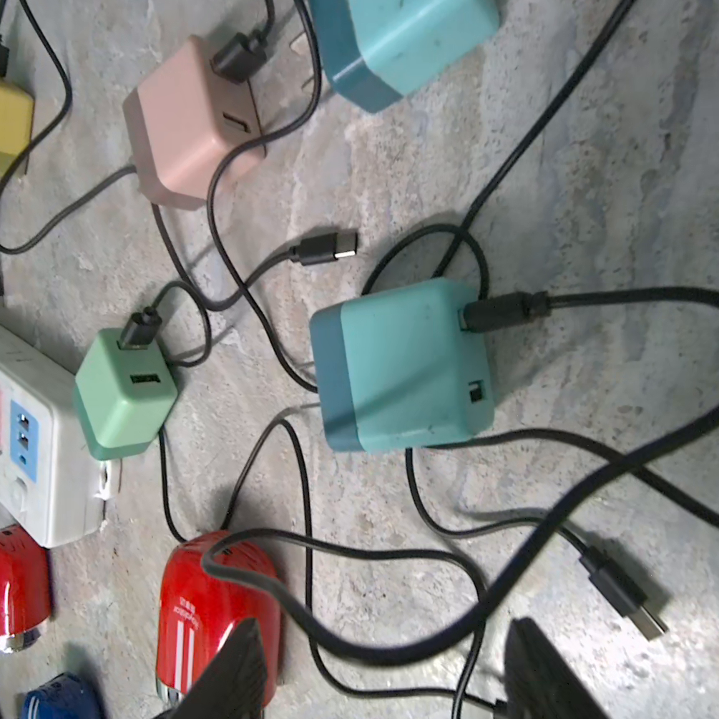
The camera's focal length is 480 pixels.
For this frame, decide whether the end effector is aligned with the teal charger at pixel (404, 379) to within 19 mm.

no

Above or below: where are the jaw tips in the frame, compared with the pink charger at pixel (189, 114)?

below

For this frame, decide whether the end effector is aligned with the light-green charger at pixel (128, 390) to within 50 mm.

no

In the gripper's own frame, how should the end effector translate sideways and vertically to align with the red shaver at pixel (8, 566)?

232 mm left, 148 mm down

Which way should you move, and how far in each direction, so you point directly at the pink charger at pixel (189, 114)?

67 mm left, 88 mm up

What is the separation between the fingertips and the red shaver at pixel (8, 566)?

316 mm

